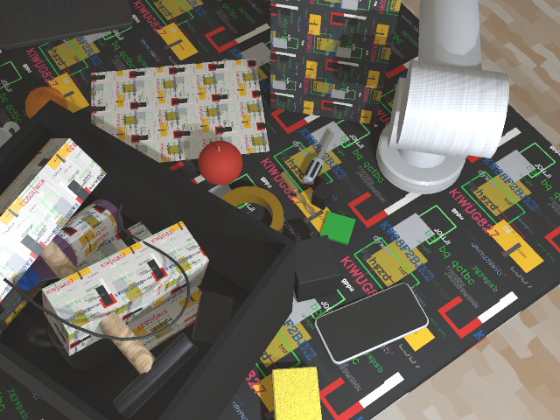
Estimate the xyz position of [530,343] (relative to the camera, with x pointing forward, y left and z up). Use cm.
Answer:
(171.6, -60.3, -32.1)

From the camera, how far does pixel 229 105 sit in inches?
49.31

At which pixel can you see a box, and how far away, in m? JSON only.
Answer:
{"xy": [123, 285], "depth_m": 0.872}

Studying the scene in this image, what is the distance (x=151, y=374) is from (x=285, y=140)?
0.528m

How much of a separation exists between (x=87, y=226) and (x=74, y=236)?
2.7 cm

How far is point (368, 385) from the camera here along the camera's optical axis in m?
1.005

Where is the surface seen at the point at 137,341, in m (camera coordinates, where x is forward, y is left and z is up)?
(0.841, 0.168, -0.155)

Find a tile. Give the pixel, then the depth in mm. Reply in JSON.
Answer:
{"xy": [338, 227], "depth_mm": 1125}

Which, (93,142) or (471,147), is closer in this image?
(471,147)

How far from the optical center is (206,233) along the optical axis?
0.991 m

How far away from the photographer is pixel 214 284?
3.531ft

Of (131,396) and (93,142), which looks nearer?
(131,396)

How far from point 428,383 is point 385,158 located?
2.375ft

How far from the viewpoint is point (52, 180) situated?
0.905m

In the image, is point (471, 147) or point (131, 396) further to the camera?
point (471, 147)

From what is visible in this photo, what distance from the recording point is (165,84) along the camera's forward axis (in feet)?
4.182

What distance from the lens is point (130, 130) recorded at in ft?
4.009

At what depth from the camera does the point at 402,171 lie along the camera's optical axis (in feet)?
3.757

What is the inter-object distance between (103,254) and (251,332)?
25.7 cm
